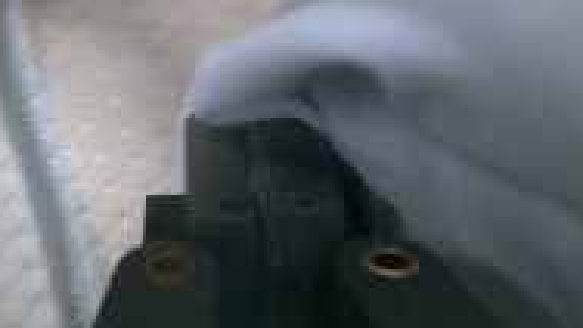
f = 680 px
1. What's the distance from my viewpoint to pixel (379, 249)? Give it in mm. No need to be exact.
77
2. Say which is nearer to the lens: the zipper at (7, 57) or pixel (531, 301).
pixel (531, 301)
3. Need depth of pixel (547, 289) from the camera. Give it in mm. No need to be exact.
85
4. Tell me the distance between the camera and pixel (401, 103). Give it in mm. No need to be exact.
89
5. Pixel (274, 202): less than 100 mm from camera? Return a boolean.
true
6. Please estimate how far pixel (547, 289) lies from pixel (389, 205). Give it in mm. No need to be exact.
20
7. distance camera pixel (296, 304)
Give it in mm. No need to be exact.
81
